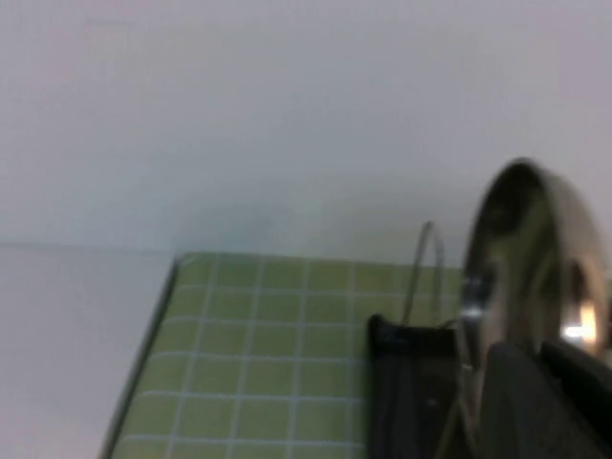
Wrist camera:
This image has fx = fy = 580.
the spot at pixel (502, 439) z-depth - 4 inches.
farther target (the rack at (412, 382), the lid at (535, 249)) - The rack.
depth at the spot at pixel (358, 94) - 20 inches.
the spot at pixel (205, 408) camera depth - 21 inches.
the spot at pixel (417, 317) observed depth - 24 inches.
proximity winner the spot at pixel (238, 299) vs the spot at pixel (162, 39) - The spot at pixel (162, 39).
